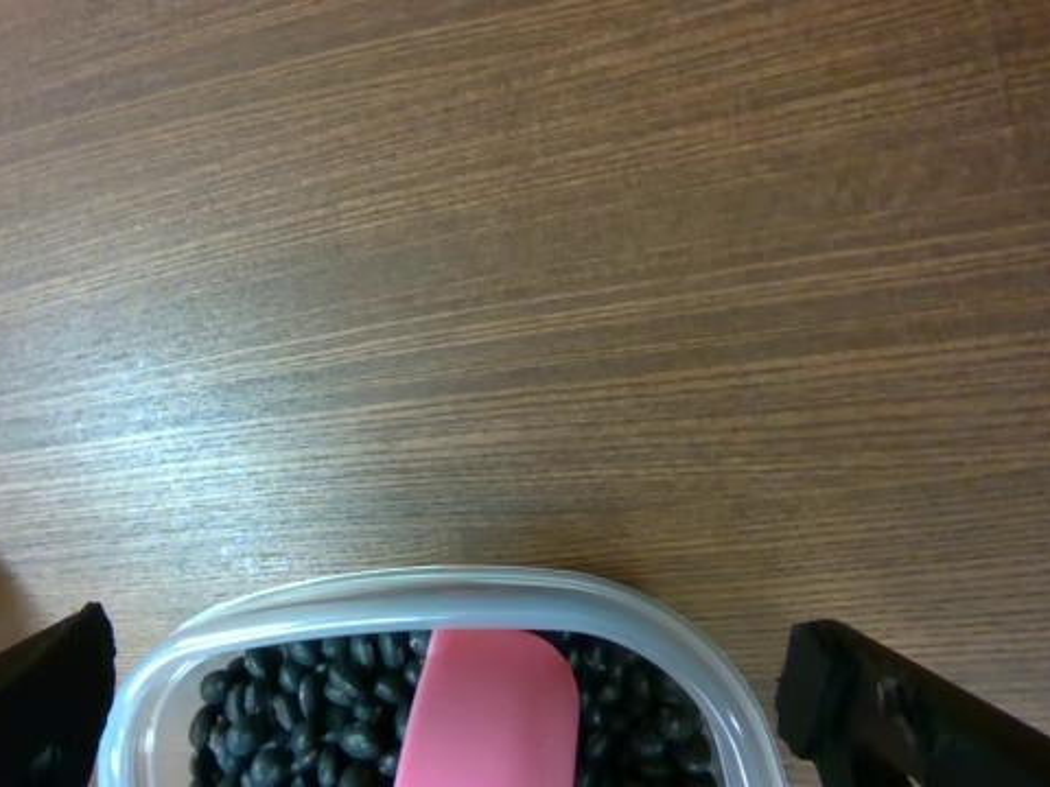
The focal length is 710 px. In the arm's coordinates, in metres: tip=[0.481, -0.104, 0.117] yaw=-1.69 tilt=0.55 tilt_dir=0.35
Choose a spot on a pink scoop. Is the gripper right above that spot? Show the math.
Pink scoop: pixel (493, 724)
Where the gripper would land: (532, 569)
Error right in the image ≈ -0.007 m
Error up in the image ≈ -0.031 m
Image right, in the arm's axes = (cos(yaw), sin(yaw)) = (cos(-1.69), sin(-1.69)) = (-0.119, -0.993)
Image up, in the arm's axes = (-sin(yaw), cos(yaw)) = (0.993, -0.119)
Move = error right × image right + error up × image up = -0.007 × (-0.119, -0.993) + (-0.031) × (0.993, -0.119) = (-0.030, 0.011) m
Target = tip + move = (0.481, -0.104) + (-0.030, 0.011) = (0.451, -0.093) m
Length of the move = √((-0.030)² + 0.011²) = 0.032 m
Lined up (within 0.02 m)? 0.032 ≥ 0.02, so no
